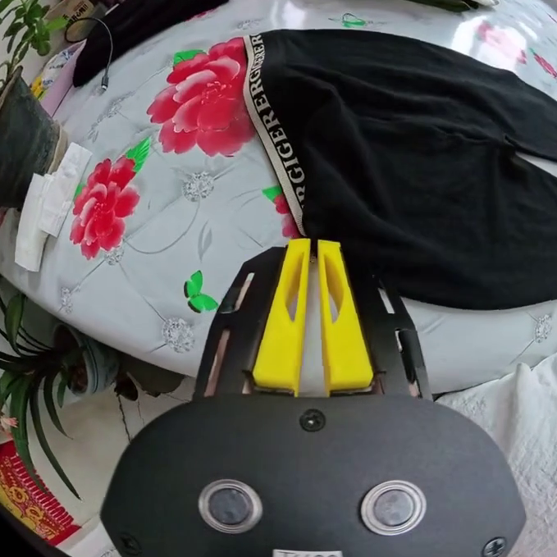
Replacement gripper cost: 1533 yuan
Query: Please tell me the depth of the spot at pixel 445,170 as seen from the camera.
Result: I'd estimate 171 millimetres.
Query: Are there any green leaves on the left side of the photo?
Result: Yes, there are
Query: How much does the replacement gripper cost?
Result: 1533 yuan
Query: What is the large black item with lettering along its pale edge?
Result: It is a piece of black clothing with a lettered band.
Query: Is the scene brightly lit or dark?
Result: Brightly lit
